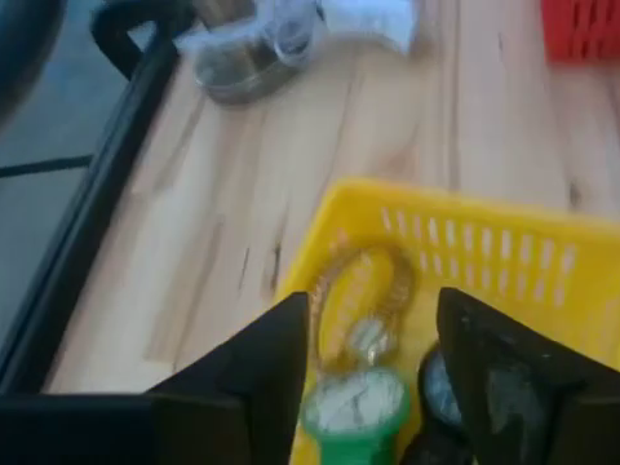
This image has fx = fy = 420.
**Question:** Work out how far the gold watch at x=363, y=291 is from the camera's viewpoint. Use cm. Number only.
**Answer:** 19.3

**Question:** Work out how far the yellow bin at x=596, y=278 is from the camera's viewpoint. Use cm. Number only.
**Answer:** 13.8

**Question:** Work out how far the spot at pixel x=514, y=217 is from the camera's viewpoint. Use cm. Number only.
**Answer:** 13.9

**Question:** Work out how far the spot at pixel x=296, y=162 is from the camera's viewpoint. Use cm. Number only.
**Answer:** 27.0

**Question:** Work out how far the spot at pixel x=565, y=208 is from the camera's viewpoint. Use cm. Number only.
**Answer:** 18.7

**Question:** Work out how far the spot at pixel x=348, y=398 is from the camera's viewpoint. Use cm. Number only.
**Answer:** 15.6

